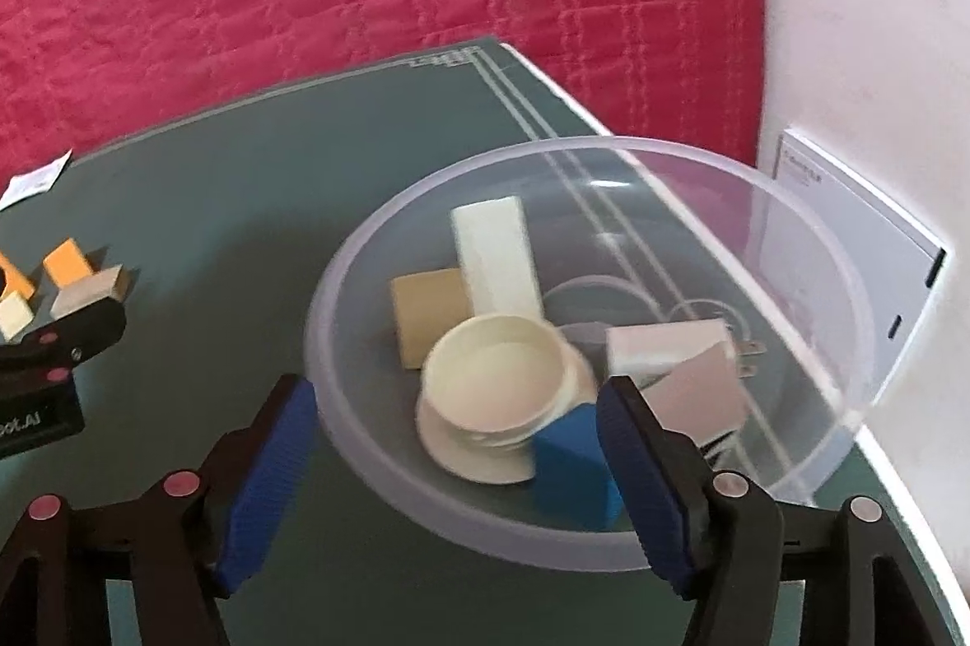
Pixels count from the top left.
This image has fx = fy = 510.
The estimated width of the cream round cup at (499, 375) is 0.049 meters.
The distance separating the blue block at (576, 490) and the cream round cup at (499, 375) is roughly 0.049 meters.
Of the cream round cup at (499, 375) and the blue block at (576, 490), the one nearer the lens is the blue block.
